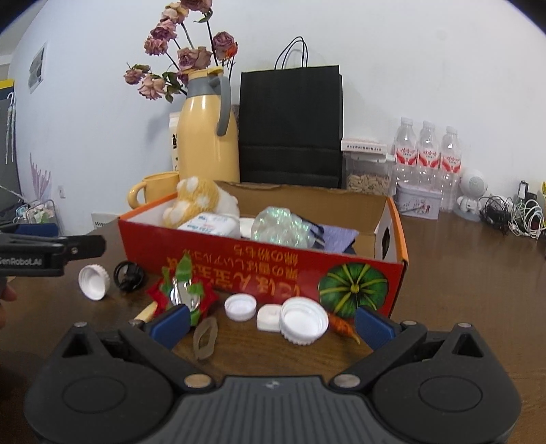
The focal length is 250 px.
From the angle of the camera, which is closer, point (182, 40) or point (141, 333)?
point (141, 333)

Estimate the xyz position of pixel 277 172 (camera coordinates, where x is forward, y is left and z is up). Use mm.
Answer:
(600, -9, 179)

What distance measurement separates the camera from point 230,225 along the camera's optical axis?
11.72 inches

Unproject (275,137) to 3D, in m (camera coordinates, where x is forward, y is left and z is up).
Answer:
(0.571, -0.005, 0.262)

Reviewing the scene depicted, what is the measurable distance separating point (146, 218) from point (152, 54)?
53.9 cm

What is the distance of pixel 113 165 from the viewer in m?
0.926

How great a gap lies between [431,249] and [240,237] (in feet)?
0.992

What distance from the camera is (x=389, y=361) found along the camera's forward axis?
63 millimetres

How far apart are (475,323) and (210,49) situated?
916mm

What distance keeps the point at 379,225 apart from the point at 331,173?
226 millimetres

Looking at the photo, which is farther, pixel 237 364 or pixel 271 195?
pixel 271 195

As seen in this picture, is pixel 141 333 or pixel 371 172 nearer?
pixel 141 333

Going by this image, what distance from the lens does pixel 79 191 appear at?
42.93 inches

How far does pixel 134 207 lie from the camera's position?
0.510 m

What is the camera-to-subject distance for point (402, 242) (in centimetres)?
20.8

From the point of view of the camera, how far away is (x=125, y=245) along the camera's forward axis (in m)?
0.293

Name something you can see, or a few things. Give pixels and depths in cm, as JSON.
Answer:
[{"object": "brown wooden desk", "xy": [478, 290], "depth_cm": 24.8}, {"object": "red cardboard box", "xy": [273, 269], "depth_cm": 22.1}]

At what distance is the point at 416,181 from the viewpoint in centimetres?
54.3
